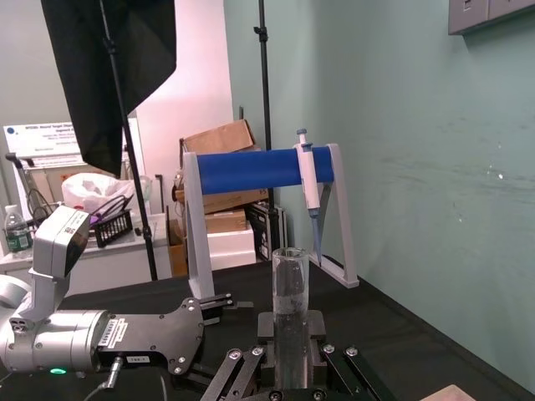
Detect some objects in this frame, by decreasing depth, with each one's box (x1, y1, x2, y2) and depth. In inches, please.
1. brown cardboard box: [168, 220, 188, 277]; 83.9 in
2. brown cardboard box: [205, 209, 247, 233]; 70.4 in
3. brown cardboard box: [176, 119, 268, 214]; 70.2 in
4. white box: [207, 221, 255, 257]; 68.1 in
5. white box: [211, 250, 257, 271]; 68.1 in
6. white plastic bag: [62, 173, 137, 213]; 51.0 in
7. black plastic basket: [93, 210, 133, 248]; 46.5 in
8. plastic water bottle: [4, 205, 33, 258]; 43.2 in
9. black softbox: [42, 0, 176, 175]; 43.2 in
10. blue pipette stand: [183, 144, 359, 298]; 22.0 in

